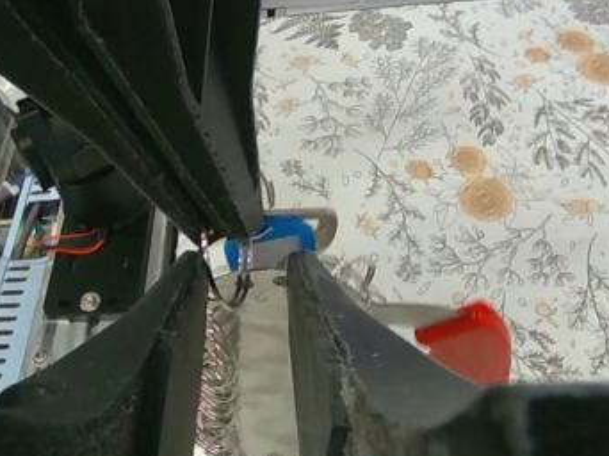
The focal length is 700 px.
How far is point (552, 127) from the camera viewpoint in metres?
0.571

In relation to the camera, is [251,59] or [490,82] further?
[490,82]

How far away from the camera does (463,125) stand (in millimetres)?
577

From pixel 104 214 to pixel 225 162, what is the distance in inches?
15.77

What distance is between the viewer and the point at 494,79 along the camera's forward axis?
0.608m

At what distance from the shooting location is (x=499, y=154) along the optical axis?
0.558 m

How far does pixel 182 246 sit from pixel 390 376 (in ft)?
1.474

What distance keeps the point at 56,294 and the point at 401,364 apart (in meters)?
0.452

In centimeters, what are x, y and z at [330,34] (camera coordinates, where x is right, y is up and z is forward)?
(2.4, 18.5, 66.0)

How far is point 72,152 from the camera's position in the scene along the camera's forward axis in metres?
0.431

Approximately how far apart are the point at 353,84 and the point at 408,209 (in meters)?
0.145

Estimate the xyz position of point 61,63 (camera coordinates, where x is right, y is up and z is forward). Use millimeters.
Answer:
(-38, 26, 106)

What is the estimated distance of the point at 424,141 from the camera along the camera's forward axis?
1.874 feet

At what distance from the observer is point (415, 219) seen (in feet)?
1.723

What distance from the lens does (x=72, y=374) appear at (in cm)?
8.1

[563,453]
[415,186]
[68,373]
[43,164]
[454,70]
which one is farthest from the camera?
[454,70]

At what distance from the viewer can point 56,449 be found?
1.54 inches

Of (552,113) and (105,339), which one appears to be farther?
(552,113)

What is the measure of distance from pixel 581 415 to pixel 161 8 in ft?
0.274

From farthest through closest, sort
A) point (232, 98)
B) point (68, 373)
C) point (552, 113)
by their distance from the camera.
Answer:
1. point (552, 113)
2. point (232, 98)
3. point (68, 373)

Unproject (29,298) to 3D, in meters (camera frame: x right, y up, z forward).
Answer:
(-0.203, -0.052, 0.503)

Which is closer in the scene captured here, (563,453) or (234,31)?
(563,453)

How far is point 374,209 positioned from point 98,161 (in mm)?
207
